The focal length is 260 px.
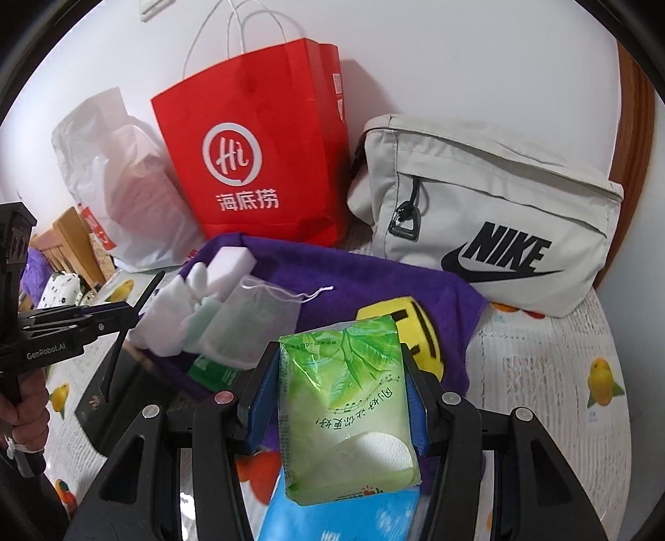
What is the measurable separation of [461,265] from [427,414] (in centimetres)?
20.1

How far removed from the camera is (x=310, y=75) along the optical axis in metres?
0.196

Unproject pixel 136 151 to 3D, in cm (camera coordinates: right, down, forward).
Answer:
(-30.0, -18.6, 27.6)

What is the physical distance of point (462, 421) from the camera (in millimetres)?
61

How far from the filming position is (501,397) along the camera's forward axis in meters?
0.178

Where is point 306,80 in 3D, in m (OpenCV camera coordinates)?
(-0.026, -0.186, 0.199)

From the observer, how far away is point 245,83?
0.670 feet

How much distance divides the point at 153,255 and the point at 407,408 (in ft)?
1.381

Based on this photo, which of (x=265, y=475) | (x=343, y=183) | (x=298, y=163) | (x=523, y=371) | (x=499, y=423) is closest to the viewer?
(x=499, y=423)

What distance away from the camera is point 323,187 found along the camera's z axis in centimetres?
28.1

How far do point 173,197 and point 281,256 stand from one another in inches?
8.58

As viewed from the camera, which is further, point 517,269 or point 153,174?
point 153,174

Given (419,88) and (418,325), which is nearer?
(418,325)

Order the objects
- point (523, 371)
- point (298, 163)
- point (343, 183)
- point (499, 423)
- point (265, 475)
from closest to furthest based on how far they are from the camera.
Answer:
point (499, 423) < point (265, 475) < point (523, 371) < point (298, 163) < point (343, 183)

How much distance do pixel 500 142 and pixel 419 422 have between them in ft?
0.854

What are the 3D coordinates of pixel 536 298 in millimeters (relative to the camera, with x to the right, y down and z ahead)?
(226, 28, 218)

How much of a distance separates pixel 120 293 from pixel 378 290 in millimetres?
449

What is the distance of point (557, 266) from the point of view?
0.624ft

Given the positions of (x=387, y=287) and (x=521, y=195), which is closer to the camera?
(x=521, y=195)

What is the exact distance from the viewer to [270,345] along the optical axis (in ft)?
0.355

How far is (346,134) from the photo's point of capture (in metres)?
0.311

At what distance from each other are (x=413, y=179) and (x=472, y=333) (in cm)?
16.1

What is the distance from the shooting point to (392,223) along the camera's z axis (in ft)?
0.847
